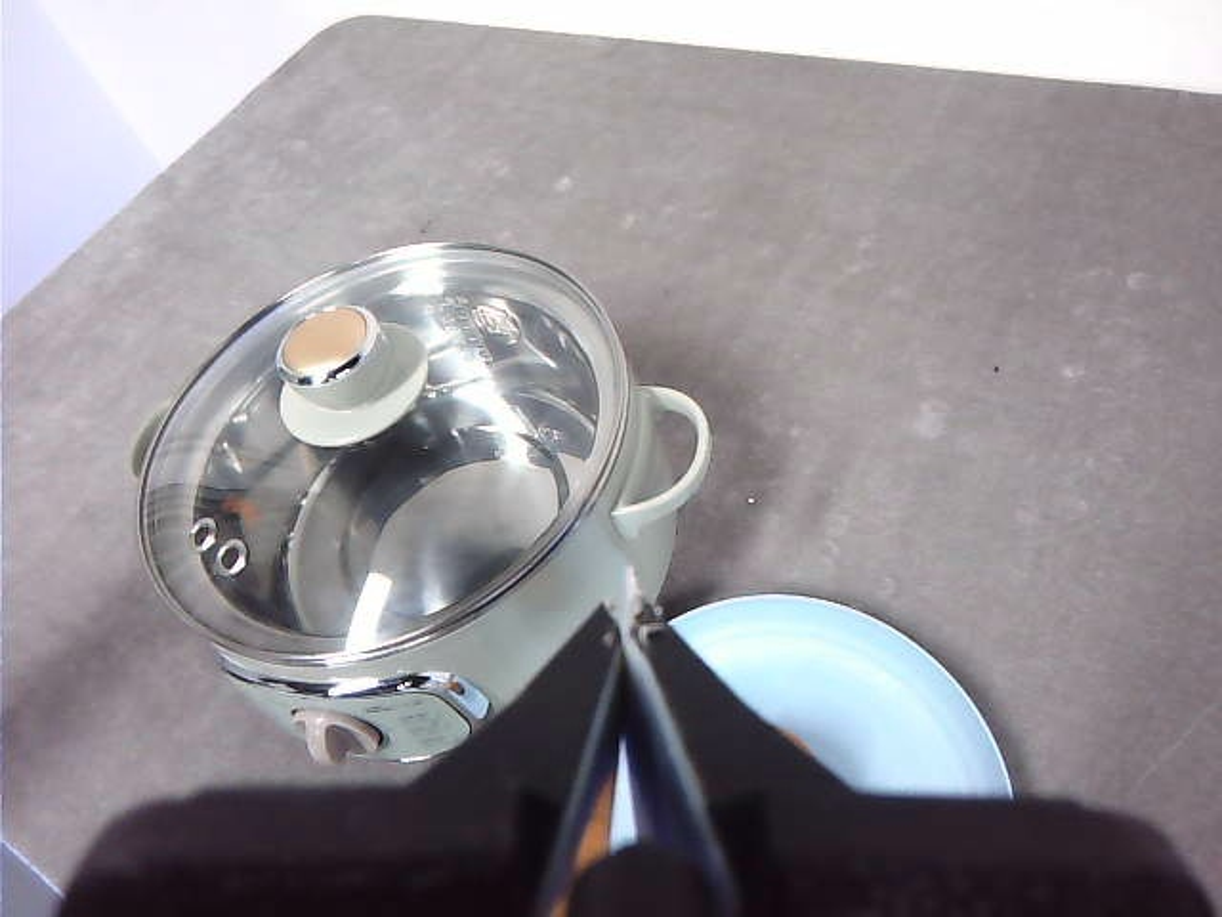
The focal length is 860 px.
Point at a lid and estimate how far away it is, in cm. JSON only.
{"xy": [354, 383], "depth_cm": 35.5}
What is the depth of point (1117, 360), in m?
0.503
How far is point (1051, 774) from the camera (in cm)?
38.8
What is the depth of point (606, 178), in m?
0.702
